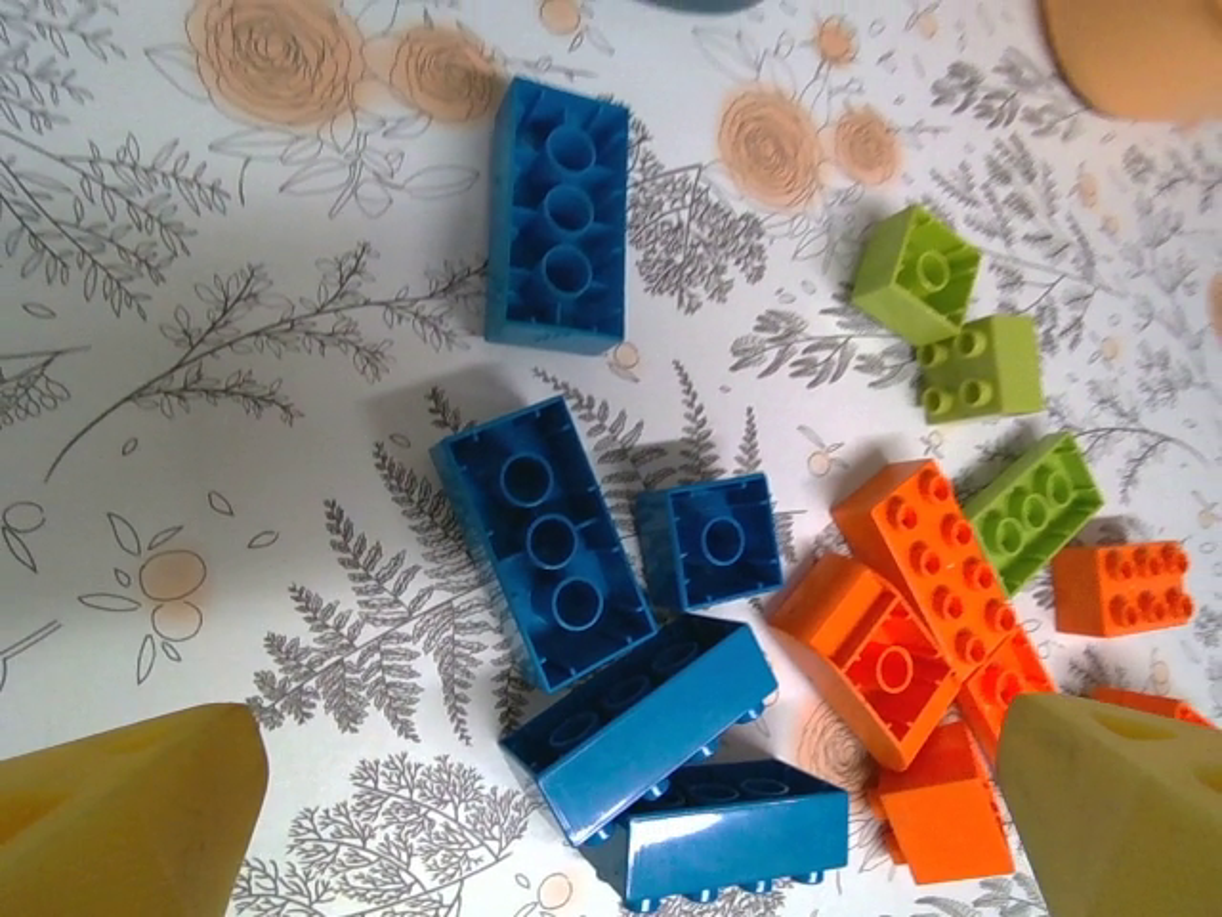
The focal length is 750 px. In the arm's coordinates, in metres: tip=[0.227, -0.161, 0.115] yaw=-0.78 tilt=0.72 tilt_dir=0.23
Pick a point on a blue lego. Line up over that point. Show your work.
Blue lego: at (520, 482)
Spot straight below the gripper: (456, 651)
Gap right in the image ≈ 0.012 m
Gap up in the image ≈ 0.041 m
Image right, in the arm's axes = (cos(yaw), sin(yaw)) = (cos(-0.78), sin(-0.78)) = (0.711, -0.703)
Image up, in the arm's axes = (-sin(yaw), cos(yaw)) = (0.703, 0.711)
Move = gap right × image right + gap up × image up = 0.012 × (0.711, -0.703) + 0.041 × (0.703, 0.711) = (0.037, 0.021) m
Target = tip + move = (0.227, -0.161) + (0.037, 0.021) = (0.264, -0.140) m
Distance to move = √(0.037² + 0.021²) = 0.043 m
Lined up before the move (within 0.02 m)? 0.043 ≥ 0.02, so no
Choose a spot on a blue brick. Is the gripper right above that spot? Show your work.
Blue brick: at (558, 220)
Spot straight below the gripper: (456, 651)
Gap right in the image ≈ 0.020 m
Gap up in the image ≈ 0.110 m
Image right, in the arm's axes = (cos(yaw), sin(yaw)) = (cos(-0.78), sin(-0.78)) = (0.711, -0.703)
Image up, in the arm's axes = (-sin(yaw), cos(yaw)) = (0.703, 0.711)
Move = gap right × image right + gap up × image up = 0.020 × (0.711, -0.703) + 0.110 × (0.703, 0.711) = (0.092, 0.064) m
Target = tip + move = (0.227, -0.161) + (0.092, 0.064) = (0.319, -0.097) m
Distance to move = √(0.092² + 0.064²) = 0.112 m
Lined up (within 0.02 m)? 0.112 ≥ 0.02, so no
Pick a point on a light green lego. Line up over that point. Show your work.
Light green lego: at (913, 281)
Spot straight below the gripper: (456, 651)
Gap right in the image ≈ 0.138 m
Gap up in the image ≈ 0.109 m
Image right, in the arm's axes = (cos(yaw), sin(yaw)) = (cos(-0.78), sin(-0.78)) = (0.711, -0.703)
Image up, in the arm's axes = (-sin(yaw), cos(yaw)) = (0.703, 0.711)
Move = gap right × image right + gap up × image up = 0.138 × (0.711, -0.703) + 0.109 × (0.703, 0.711) = (0.175, -0.020) m
Target = tip + move = (0.227, -0.161) + (0.175, -0.020) = (0.402, -0.181) m
Distance to move = √(0.175² + (-0.020)²) = 0.176 m
Lined up before the move (within 0.02 m)? 0.176 ≥ 0.02, so no
